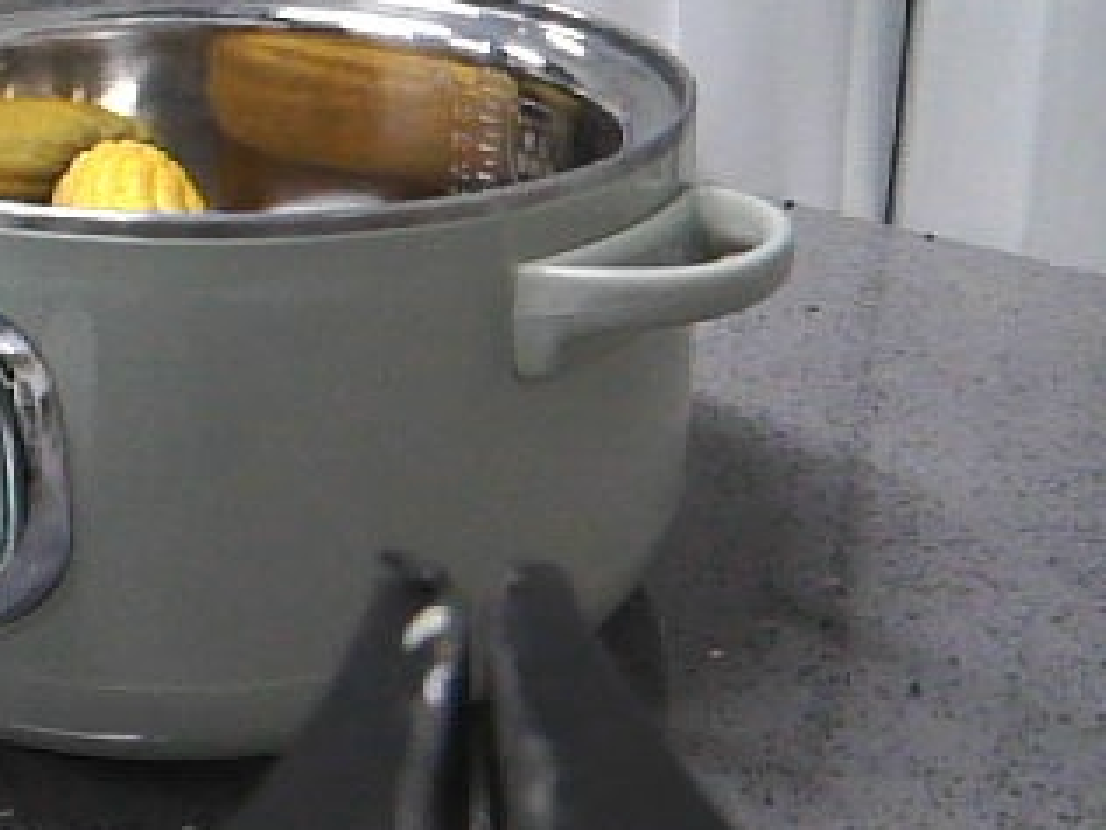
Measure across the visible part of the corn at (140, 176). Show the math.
Actual size ≈ 3.5 cm
Endpoints: (65, 173), (188, 178)
Size in the image = √((188 − 65)² + (178 − 173)²) = 123 px
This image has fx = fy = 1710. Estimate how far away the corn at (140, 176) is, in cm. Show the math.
Depth = focal length × actual size / size in the image = 1710 × 3.5 / 123 = 48.7 cm
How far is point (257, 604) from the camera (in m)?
0.350
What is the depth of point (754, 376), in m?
0.592
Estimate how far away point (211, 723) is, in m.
0.360
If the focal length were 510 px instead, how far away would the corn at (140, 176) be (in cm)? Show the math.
Depth = focal length × actual size / size in the image = 510 × 3.5 / 123 = 14.5 cm
